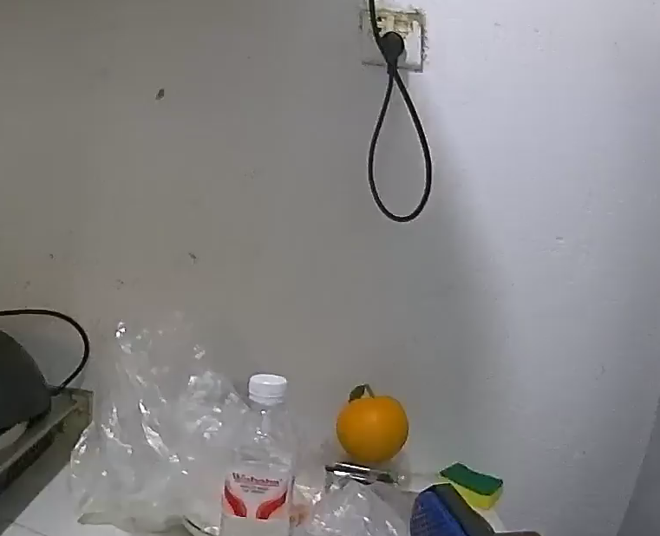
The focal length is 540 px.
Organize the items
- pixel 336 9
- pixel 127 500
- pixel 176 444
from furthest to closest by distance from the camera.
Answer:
pixel 336 9
pixel 127 500
pixel 176 444

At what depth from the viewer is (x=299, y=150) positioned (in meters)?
0.746

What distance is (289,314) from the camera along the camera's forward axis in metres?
0.760

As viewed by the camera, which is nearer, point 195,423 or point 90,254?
point 195,423

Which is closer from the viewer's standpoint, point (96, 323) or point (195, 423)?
point (195, 423)

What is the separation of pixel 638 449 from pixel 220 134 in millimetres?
865

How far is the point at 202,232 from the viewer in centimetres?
74.9

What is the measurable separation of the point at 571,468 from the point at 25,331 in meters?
0.934

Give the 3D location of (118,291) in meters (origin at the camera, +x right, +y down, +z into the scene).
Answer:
(-0.314, 0.033, 0.750)

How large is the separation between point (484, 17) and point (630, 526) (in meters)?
0.731

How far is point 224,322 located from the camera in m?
0.758

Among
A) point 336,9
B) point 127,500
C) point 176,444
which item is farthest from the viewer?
point 336,9

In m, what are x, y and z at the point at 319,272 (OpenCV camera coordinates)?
(-0.015, 0.007, 0.758)

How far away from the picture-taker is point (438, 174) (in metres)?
0.754

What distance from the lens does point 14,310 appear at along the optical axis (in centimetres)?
74.5

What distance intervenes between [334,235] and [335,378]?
206 millimetres

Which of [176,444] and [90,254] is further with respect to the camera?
[90,254]

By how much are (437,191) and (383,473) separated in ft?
1.316

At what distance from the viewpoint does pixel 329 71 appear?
29.08 inches

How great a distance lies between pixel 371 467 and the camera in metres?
0.678

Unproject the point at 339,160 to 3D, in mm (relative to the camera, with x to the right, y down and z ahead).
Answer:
(17, -151, 748)

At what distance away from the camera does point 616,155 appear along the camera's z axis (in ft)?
2.494

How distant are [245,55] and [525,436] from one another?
71.2 cm
